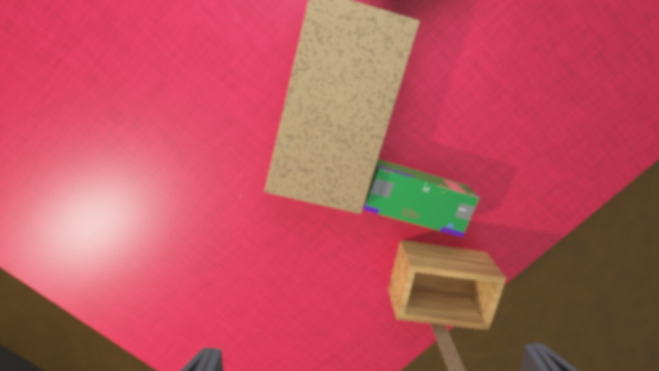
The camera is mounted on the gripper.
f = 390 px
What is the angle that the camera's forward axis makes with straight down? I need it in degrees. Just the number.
20
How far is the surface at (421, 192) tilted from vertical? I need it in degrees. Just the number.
90
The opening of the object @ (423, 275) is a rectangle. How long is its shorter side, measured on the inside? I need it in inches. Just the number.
2.5
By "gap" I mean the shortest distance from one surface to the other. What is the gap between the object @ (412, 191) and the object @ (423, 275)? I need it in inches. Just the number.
1.5
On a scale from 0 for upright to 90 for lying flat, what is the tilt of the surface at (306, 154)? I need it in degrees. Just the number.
90
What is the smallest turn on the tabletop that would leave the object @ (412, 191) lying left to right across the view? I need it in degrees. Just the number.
17
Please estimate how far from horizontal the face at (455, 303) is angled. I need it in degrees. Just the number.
89
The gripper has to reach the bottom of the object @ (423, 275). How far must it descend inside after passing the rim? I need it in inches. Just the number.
2.2
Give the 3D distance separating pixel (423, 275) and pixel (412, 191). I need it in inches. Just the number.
5.9
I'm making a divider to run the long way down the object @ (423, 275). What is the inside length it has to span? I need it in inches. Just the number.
4.4
